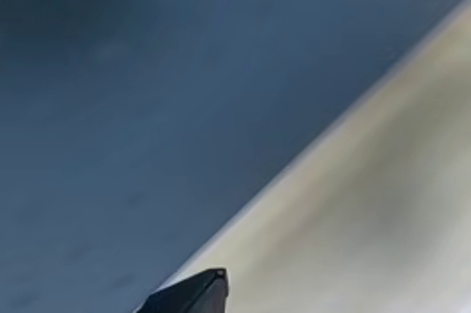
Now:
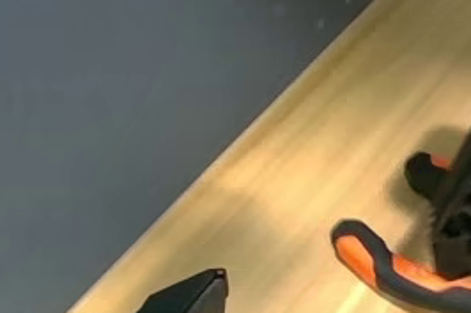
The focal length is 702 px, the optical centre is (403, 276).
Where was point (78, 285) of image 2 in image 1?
[325, 120]
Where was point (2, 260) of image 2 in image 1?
[264, 80]
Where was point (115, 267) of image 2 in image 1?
[360, 106]
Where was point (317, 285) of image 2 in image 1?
out of view
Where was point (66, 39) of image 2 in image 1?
out of view
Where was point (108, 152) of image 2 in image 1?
out of view
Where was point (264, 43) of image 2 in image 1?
out of view
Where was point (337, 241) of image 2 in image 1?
out of view
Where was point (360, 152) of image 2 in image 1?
out of view
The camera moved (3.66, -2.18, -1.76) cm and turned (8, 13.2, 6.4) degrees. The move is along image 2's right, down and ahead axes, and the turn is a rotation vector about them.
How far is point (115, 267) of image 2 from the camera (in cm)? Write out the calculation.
Match in image 1: (360, 106)
Lens distortion: small
Corrected for the turn = (360, 106) rotated by (-8, -13.2, -6.4) degrees = (181, 217)
Disparity in x = 181 - 115 = 66 px
Pixels from centre = 181 - 403 = -222 px
Depth = (focal length × move right - pixels from centre × move ahead) / disparity = (702 × 3.66 - (-222) × (-1.76)) / 66 = (2569.32 - 390.72) / 66 = 2178.6 / 66 = 33.0 cm
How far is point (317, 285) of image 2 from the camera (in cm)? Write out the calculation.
Match in image 1: out of view, so can't triangulate
Estimated depth ≈ 31.4 cm
